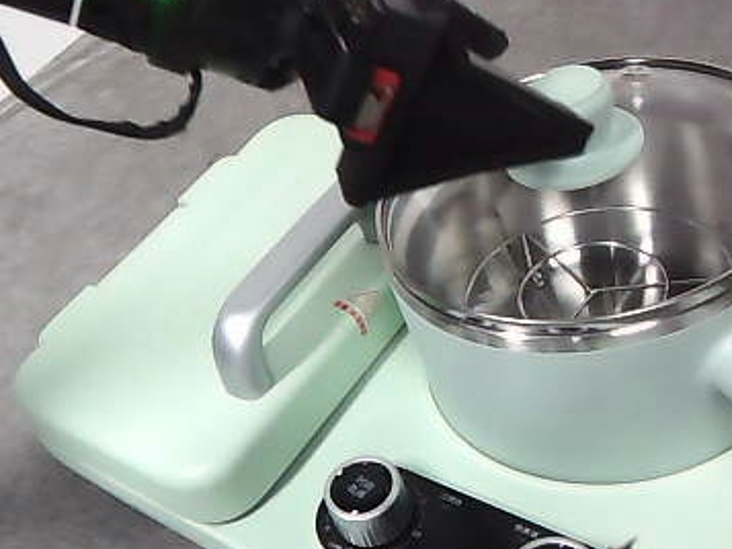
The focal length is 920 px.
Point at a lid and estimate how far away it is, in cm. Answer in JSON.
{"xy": [642, 232], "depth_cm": 38.6}
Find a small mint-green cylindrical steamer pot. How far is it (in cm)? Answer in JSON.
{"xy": [601, 298], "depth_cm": 38.5}
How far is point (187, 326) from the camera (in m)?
0.472
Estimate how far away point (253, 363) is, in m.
0.410
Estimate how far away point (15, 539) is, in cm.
53.5
